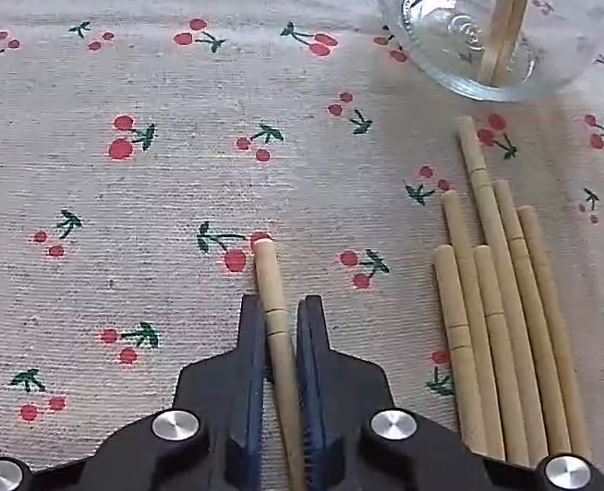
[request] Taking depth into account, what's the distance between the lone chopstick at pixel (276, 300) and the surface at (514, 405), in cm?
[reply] The distance is about 6.6cm.
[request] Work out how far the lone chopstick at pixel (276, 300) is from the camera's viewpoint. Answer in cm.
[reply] About 13.6cm from the camera.
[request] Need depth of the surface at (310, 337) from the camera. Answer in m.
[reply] Close to 0.110m.
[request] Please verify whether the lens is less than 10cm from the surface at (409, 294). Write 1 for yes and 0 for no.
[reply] 0
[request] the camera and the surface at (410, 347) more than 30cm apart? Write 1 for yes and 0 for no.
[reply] 0
